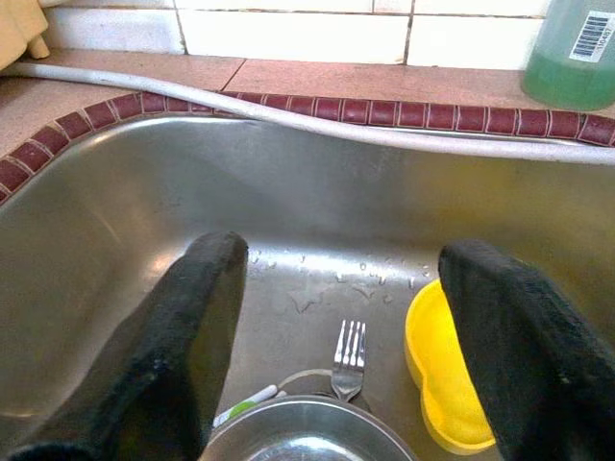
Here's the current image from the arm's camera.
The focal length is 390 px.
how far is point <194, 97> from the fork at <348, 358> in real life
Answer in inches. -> 9.1 inches.
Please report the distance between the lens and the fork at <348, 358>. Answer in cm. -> 30.1 centimetres.
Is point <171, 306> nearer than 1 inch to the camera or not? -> No.
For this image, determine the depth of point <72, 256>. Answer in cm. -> 26.8 centimetres.
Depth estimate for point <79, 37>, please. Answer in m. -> 0.341 metres.
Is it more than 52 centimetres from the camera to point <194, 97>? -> No.
